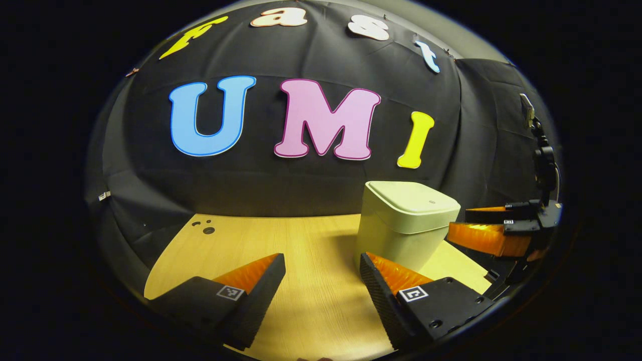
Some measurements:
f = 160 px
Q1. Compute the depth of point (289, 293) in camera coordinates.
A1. The camera is separated from point (289, 293) by 31.6 centimeters.

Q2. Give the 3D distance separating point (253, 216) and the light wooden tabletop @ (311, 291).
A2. The distance from point (253, 216) to the light wooden tabletop @ (311, 291) is 42.2 centimeters.

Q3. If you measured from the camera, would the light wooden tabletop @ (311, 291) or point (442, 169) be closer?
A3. Depth-wise, of the light wooden tabletop @ (311, 291) and point (442, 169), the nearer is the light wooden tabletop @ (311, 291).

